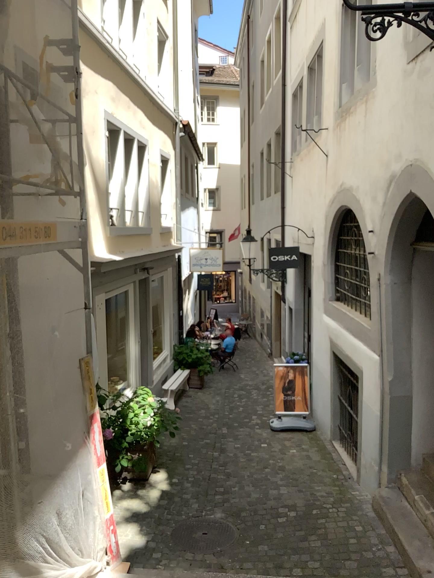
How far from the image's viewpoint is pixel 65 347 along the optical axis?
3.41 metres

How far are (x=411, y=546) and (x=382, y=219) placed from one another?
3.03 meters

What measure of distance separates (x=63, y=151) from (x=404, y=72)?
3.04 m

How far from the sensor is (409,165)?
429cm

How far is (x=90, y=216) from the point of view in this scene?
3.93m

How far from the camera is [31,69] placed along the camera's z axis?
280 centimetres

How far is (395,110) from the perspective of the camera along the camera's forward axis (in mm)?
4473

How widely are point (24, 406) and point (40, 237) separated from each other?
991mm

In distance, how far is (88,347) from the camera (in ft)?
13.2

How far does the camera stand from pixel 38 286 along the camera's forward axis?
286 cm

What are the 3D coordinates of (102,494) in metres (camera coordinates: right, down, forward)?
(-1.00, 1.79, 4.14)

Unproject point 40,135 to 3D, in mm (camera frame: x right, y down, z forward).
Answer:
(-1070, -918, 2891)

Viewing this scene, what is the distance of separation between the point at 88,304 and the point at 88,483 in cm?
141

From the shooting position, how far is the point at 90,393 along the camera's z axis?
4039mm

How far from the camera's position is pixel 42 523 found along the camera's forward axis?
2.87 meters

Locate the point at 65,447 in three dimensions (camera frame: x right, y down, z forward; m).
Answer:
(-1.07, 1.13, 3.38)
